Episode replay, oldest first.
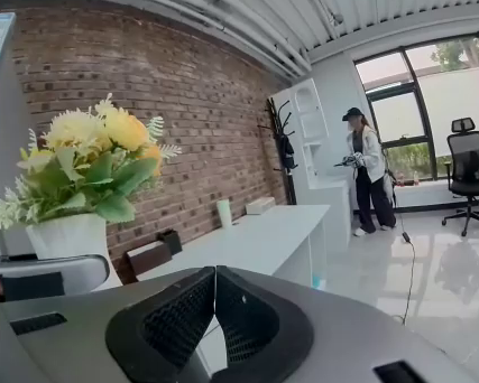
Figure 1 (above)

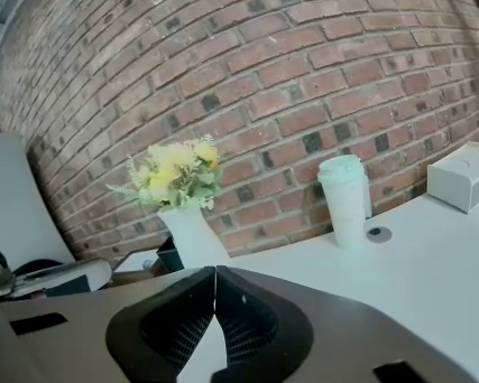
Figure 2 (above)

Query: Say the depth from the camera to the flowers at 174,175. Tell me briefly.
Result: Estimated at 24.8 cm.
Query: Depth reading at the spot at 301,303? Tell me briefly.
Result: Close to 6.9 cm.
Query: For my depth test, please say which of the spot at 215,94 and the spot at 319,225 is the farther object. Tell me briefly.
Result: It would be the spot at 319,225.
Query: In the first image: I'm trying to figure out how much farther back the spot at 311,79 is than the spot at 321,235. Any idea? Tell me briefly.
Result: Approximately 29.8 cm.
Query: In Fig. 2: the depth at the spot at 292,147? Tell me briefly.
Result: Depth: 38.2 cm.
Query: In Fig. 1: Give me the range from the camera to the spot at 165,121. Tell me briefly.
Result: Roughly 94.3 cm from the viewpoint.
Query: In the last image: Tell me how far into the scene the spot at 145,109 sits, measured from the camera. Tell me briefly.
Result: 36.7 cm from the camera.
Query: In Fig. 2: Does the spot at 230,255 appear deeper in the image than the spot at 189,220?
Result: Yes.
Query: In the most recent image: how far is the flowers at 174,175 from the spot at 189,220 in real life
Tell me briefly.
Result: About 8.1 cm apart.
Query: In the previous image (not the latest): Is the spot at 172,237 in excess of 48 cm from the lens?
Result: Yes.
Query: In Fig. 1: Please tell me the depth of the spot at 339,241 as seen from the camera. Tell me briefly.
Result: Depth: 177.9 cm.
